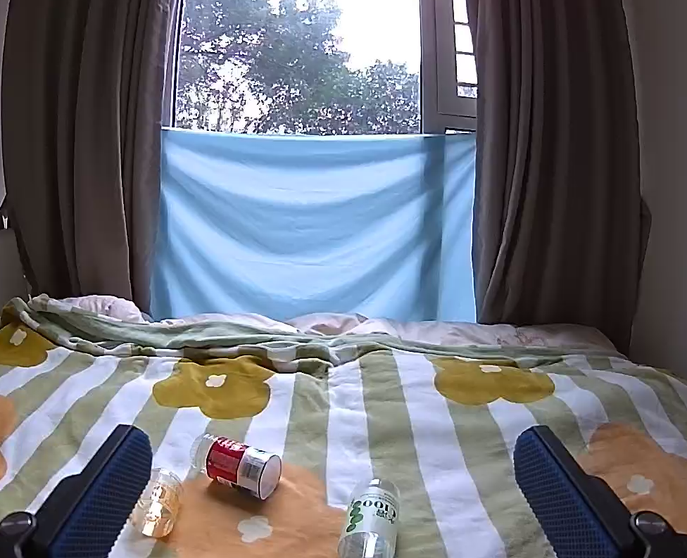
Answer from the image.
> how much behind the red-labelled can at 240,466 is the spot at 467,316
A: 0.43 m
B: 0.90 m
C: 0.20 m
B
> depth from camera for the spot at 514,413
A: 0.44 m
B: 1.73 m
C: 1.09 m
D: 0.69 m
D
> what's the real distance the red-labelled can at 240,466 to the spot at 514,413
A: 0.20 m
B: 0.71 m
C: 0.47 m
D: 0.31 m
C
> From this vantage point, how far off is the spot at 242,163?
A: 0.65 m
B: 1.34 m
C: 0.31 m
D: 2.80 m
B
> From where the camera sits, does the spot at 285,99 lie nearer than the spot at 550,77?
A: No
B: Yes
A
